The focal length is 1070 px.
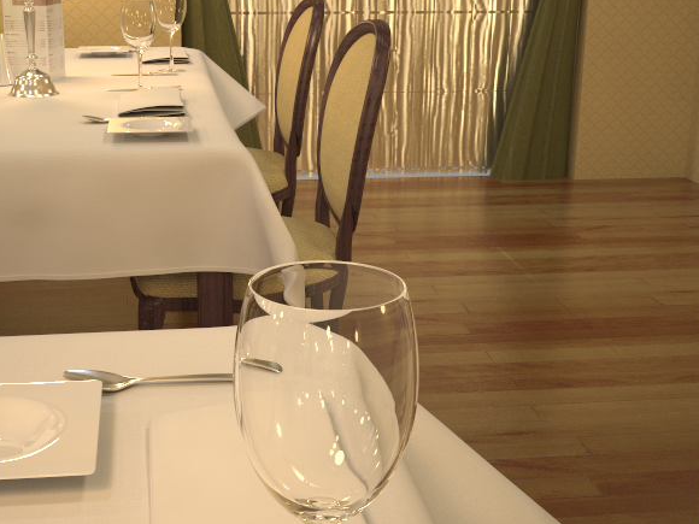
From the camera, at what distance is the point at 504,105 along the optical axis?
5.19 m

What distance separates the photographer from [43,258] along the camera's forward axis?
6.38ft

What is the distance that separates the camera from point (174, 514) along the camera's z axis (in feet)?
2.34

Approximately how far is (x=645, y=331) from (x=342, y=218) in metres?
1.35

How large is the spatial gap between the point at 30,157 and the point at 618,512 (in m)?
1.37

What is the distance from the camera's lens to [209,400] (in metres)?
0.90

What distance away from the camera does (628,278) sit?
373cm

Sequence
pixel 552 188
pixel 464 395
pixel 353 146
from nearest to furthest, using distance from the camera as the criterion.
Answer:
pixel 353 146, pixel 464 395, pixel 552 188

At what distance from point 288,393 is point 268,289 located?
71mm

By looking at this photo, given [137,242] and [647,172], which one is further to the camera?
[647,172]

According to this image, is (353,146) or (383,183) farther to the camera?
(383,183)

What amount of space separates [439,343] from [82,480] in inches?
93.4

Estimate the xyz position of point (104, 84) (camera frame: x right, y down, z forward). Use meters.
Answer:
(-0.63, -0.45, 2.69)

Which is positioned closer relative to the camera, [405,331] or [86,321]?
[405,331]

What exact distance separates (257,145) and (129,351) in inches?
156

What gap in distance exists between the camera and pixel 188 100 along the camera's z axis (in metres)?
2.47

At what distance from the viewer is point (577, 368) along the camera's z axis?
2962 mm

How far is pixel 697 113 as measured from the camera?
5.13 m

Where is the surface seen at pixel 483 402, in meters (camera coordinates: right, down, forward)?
(0.33, 0.35, 2.73)

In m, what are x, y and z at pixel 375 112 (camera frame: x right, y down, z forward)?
(0.05, -0.30, 2.16)

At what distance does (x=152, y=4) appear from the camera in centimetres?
244

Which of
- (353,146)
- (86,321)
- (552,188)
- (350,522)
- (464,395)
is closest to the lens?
(350,522)

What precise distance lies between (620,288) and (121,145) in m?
2.15
